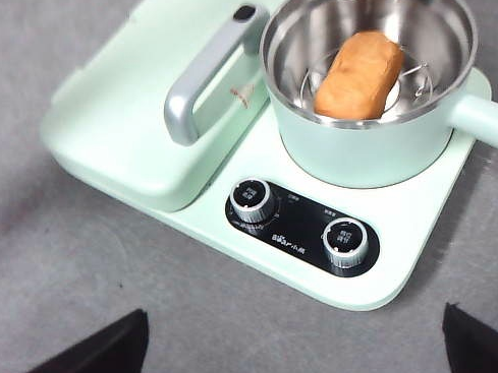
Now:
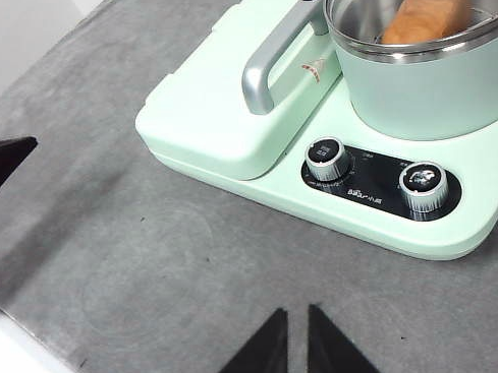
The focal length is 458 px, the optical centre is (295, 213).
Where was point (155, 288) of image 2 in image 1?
[62, 314]
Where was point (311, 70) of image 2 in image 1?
[239, 97]
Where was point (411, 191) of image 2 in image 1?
[334, 249]
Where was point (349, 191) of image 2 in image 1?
[274, 236]
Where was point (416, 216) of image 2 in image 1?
[336, 271]
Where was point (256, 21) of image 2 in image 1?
[180, 22]
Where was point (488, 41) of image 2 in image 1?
[419, 115]
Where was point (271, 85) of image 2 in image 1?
[195, 110]
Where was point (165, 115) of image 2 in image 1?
[74, 127]
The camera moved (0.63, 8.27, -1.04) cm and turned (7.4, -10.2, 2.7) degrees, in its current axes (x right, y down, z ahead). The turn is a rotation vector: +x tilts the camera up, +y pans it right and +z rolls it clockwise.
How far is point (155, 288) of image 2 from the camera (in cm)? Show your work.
Match in image 1: (62, 314)
Lens distortion: small
Corrected for the turn = (62, 314) rotated by (-7.4, 10.2, -2.7) degrees = (157, 378)
Parallax in y = 378 - 288 = 90 px
Pixels from centre = 378 - 213 = 165 px
Depth = (focal length * move down - pixels from centre * move ahead) / parallax = (458 * 8.27 - 165 * (-1.04)) / 90 = (3787.66 - (-171.6)) / 90 = 3959.26 / 90 = 44.0 cm
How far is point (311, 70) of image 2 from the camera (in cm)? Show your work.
Match in image 1: (239, 97)
Lens distortion: small
Corrected for the turn = (239, 97) rotated by (-7.4, 10.2, -2.7) degrees = (317, 160)
Parallax in y = 160 - 70 = 90 px
Pixels from centre = 160 - 213 = -53 px
Depth = (focal length * move down - pixels from centre * move ahead) / parallax = (458 * 8.27 - (-53) * (-1.04)) / 90 = (3787.66 - 55.12) / 90 = 3732.54 / 90 = 41.5 cm
